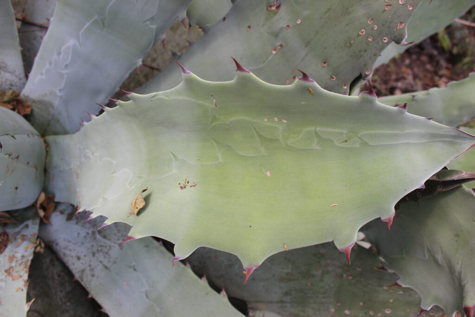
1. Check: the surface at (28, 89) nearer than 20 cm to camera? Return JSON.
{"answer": false}
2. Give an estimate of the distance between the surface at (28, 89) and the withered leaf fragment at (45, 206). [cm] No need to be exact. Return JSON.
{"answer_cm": 10}
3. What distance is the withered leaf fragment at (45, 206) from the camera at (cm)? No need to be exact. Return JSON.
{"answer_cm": 37}
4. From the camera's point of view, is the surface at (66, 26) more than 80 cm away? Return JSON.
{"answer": false}
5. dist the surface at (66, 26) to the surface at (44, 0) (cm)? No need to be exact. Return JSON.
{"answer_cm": 7}
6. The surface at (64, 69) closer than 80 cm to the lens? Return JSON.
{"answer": true}
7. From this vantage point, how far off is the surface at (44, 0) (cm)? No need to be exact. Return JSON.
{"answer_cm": 39}
